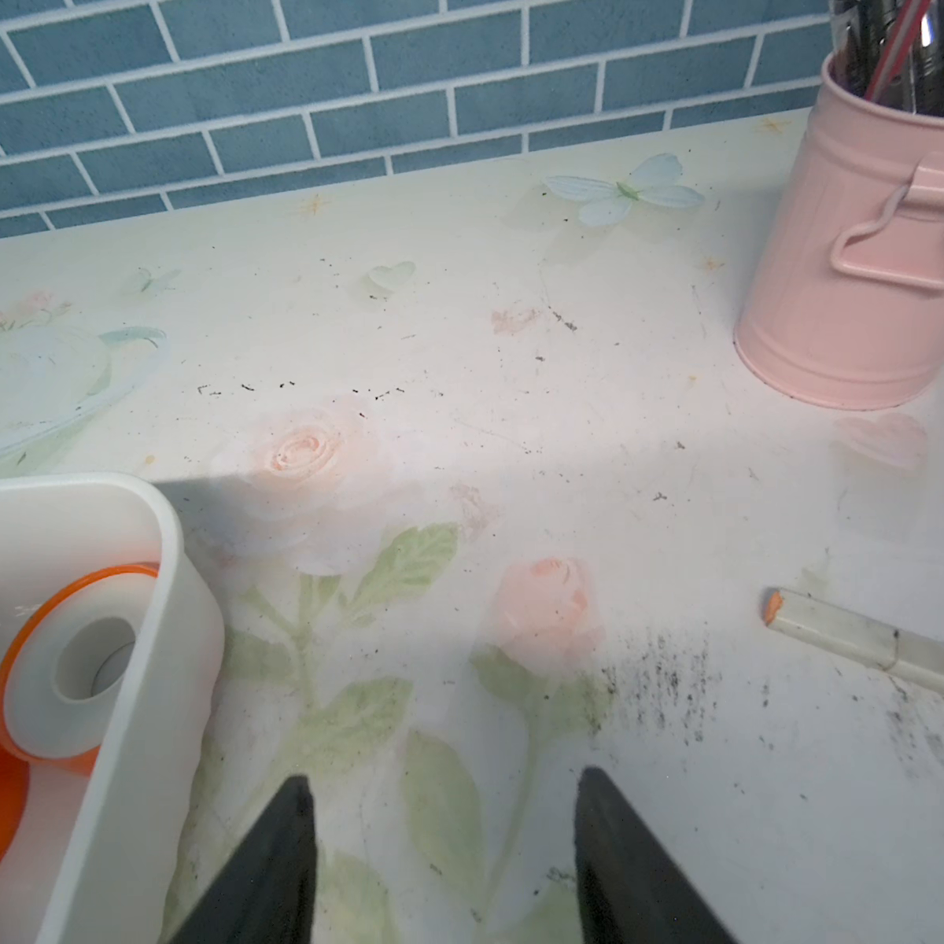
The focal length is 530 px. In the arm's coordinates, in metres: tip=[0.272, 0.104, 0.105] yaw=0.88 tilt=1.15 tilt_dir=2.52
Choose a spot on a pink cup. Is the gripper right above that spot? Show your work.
Pink cup: pixel (919, 201)
Spot straight below the gripper: (482, 864)
Gap right in the image ≈ 0.171 m
Gap up in the image ≈ 0.171 m
Image right, in the arm's axes = (cos(yaw), sin(yaw)) = (cos(0.88), sin(0.88)) = (0.637, 0.771)
Image up, in the arm's axes = (-sin(yaw), cos(yaw)) = (-0.771, 0.637)
Move = gap right · image right + gap up · image up = 0.171 · (0.637, 0.771) + 0.171 · (-0.771, 0.637) = (-0.023, 0.241) m
Goal = tip + move = (0.272, 0.104) + (-0.023, 0.241) = (0.249, 0.345) m
Length of the move = √((-0.023)² + 0.241²) = 0.242 m
Lined up (within 0.02 m)? 0.242 ≥ 0.02, so no
